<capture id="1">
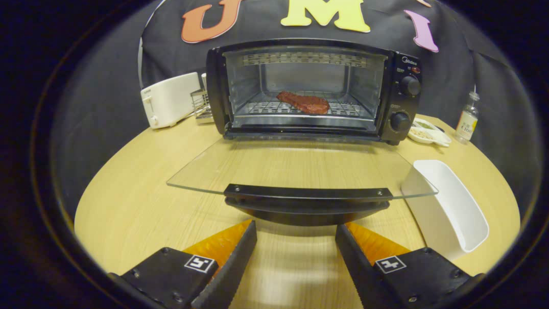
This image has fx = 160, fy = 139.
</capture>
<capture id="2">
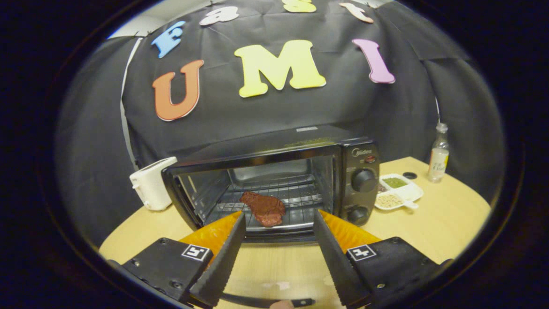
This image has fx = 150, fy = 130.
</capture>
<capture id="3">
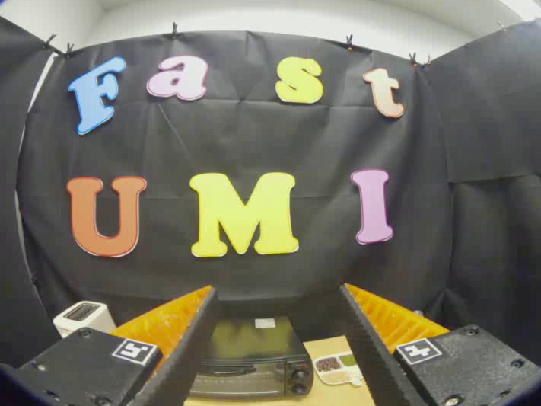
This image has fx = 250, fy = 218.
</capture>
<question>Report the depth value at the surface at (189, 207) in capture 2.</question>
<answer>8.8 in from the camera.</answer>
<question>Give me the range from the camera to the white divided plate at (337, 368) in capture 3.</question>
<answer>Close to 20.8 in.</answer>
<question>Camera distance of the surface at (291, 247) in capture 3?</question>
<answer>It's roughly 31.7 in from the lens.</answer>
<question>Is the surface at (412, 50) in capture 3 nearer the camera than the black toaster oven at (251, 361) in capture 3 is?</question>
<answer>no</answer>
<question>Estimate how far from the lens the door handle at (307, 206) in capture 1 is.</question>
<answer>I'd estimate 4.4 in.</answer>
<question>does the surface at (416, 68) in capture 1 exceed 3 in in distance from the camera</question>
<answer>yes</answer>
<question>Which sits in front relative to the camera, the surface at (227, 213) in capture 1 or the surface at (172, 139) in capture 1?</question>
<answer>That's the surface at (227, 213) in capture 1.</answer>
